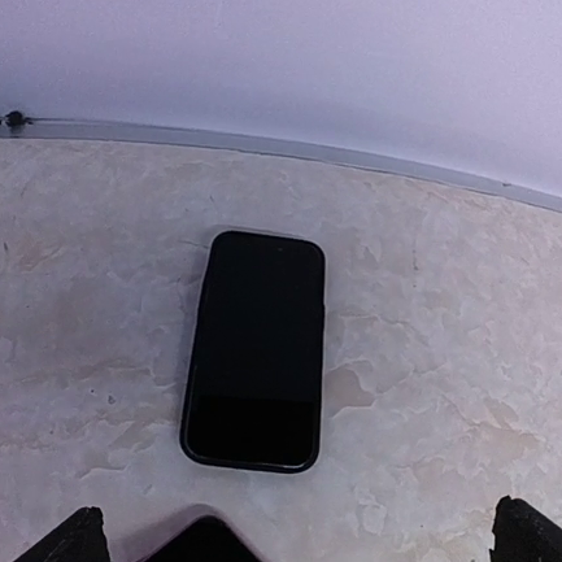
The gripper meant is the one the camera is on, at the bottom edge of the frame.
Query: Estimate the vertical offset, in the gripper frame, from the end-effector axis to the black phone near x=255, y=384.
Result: down 63 millimetres
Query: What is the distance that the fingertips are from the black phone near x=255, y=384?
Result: 162 millimetres
